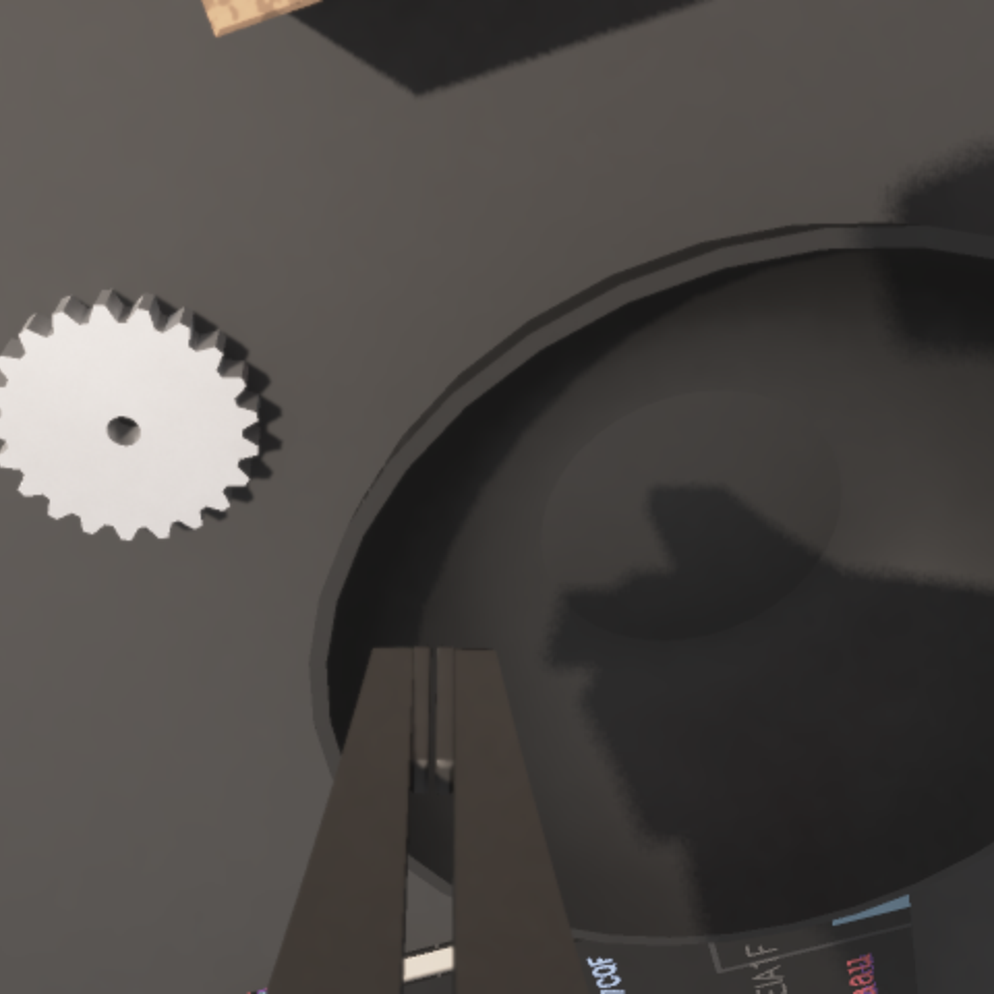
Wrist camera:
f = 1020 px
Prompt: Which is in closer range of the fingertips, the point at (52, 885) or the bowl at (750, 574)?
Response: The bowl is nearest.

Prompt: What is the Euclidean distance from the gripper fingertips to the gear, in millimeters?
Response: The gear is 104 mm away.

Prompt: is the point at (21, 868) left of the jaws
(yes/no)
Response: yes

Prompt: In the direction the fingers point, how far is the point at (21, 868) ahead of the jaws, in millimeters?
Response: 59 mm ahead.

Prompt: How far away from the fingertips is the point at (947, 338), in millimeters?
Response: 130 mm away.

